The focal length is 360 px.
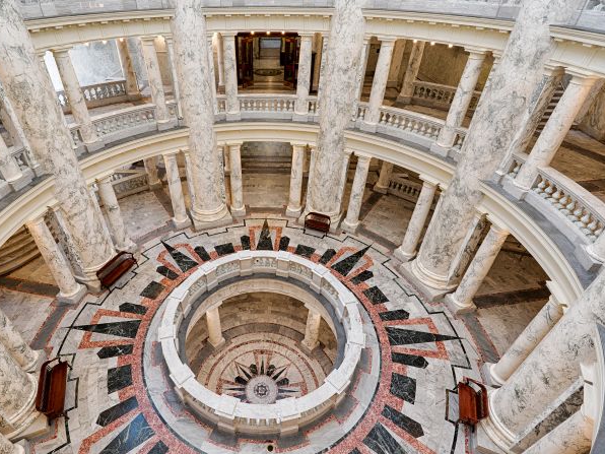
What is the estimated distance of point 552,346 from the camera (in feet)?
26.6

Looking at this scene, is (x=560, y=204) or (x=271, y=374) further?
(x=271, y=374)

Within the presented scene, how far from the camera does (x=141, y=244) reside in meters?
15.1

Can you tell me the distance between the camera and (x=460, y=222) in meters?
12.4

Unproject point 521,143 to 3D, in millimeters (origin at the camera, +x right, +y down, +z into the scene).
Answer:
(5853, -2258, 10545)

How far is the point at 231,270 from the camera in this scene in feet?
42.9

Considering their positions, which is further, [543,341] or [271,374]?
[271,374]

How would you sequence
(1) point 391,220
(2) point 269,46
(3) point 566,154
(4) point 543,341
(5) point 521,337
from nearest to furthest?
(4) point 543,341, (5) point 521,337, (3) point 566,154, (1) point 391,220, (2) point 269,46

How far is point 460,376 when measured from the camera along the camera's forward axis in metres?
11.5

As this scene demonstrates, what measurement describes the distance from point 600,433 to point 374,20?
1179cm

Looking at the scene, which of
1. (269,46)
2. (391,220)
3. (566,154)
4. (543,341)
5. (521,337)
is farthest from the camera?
(269,46)

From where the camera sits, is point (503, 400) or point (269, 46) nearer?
point (503, 400)

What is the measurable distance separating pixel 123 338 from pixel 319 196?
30.7 feet

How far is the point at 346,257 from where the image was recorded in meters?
15.4

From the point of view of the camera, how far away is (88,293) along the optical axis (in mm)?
12630

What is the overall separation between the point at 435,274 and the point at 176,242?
10.5 m

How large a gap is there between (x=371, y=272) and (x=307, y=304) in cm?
299

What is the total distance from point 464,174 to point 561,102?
292cm

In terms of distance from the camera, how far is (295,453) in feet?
30.6

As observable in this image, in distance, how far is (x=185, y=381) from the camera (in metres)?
9.40

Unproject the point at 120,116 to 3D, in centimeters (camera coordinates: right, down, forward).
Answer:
(-678, -411, 1273)

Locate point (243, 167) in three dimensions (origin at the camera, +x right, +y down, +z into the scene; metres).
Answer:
(-3.64, -3.59, 21.41)

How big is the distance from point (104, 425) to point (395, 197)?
16.1 metres
